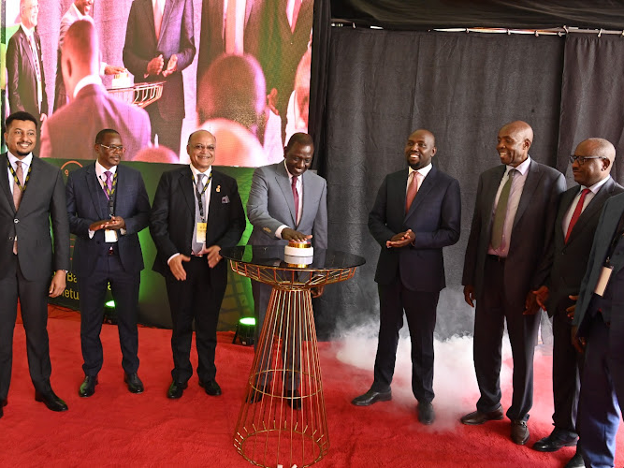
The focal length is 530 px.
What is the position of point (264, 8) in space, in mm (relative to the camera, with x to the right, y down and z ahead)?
(-475, -2238, 5282)

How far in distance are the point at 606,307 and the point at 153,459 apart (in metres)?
2.58

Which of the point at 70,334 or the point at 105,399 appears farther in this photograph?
the point at 70,334

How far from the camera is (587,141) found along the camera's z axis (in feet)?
10.3

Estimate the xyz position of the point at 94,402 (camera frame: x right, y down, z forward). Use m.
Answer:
(-1.54, 1.20, 3.75)

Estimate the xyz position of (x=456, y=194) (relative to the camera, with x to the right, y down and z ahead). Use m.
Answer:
(0.99, -0.27, 3.66)

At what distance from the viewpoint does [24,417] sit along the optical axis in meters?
3.47

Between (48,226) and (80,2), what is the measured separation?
3413 millimetres

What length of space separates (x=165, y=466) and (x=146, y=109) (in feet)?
12.6

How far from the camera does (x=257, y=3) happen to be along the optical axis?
17.3ft

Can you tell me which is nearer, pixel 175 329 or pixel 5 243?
pixel 5 243

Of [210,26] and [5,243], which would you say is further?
[210,26]

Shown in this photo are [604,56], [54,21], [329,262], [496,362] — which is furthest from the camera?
[54,21]

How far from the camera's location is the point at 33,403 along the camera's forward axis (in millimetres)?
3680

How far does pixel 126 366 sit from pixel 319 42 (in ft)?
11.2

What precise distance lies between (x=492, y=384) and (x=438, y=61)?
305 centimetres

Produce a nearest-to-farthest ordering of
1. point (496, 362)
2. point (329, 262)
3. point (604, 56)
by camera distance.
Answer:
point (329, 262) → point (496, 362) → point (604, 56)

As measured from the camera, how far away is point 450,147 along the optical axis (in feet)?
17.1

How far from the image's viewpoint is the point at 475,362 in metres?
3.74

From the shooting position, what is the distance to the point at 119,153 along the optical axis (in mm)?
3852

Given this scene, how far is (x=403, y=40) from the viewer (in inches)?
203

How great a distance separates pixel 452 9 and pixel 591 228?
291 centimetres

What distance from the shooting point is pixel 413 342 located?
375 cm
